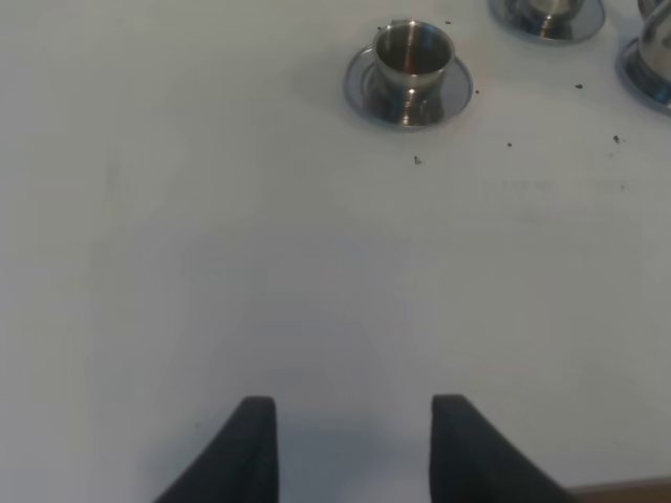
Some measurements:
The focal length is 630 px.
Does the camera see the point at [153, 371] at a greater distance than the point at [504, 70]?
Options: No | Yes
No
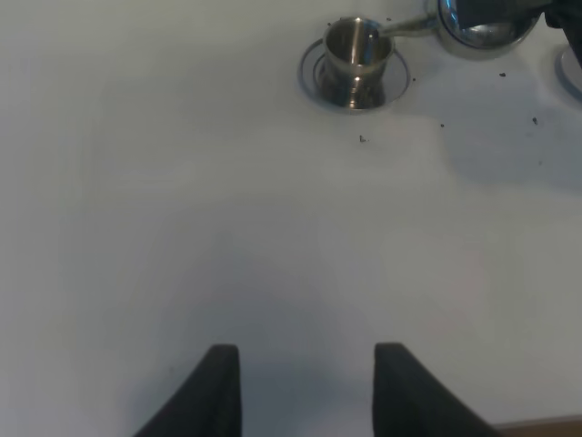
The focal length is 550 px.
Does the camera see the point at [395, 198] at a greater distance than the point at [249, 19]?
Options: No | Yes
No
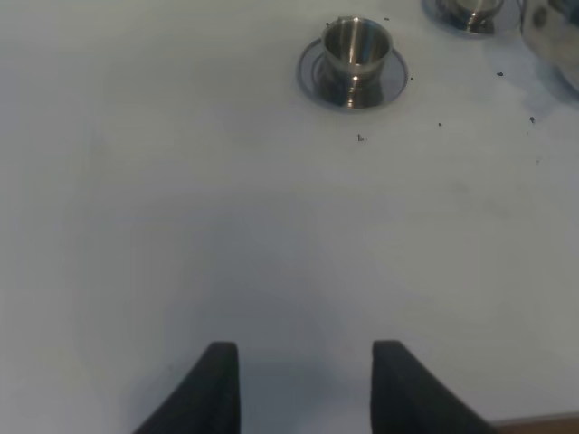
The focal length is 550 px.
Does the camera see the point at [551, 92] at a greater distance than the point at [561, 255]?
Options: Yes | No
Yes
